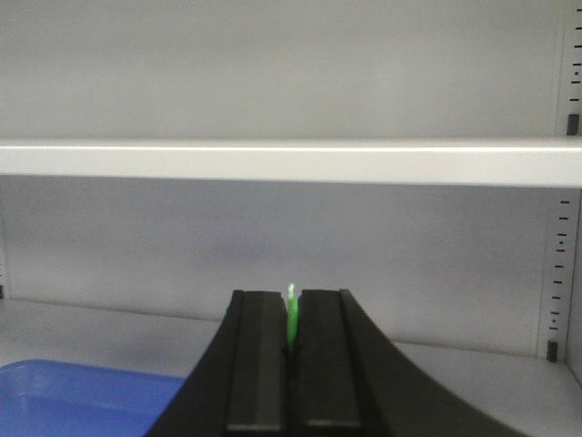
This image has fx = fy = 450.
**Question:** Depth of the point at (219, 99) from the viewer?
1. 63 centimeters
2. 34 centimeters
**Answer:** 1. 63 centimeters

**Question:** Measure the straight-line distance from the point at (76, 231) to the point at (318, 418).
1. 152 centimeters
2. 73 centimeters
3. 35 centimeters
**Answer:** 2. 73 centimeters

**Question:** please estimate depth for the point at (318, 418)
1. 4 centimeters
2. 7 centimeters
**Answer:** 2. 7 centimeters

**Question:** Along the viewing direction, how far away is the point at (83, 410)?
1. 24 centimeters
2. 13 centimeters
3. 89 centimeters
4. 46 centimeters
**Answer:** 4. 46 centimeters

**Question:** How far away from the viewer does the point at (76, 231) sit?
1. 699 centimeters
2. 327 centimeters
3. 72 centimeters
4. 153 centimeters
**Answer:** 3. 72 centimeters

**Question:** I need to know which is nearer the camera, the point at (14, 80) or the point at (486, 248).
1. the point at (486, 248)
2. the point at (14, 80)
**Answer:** 1. the point at (486, 248)

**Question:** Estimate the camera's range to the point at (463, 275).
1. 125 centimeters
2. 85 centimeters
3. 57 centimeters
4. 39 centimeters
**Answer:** 3. 57 centimeters

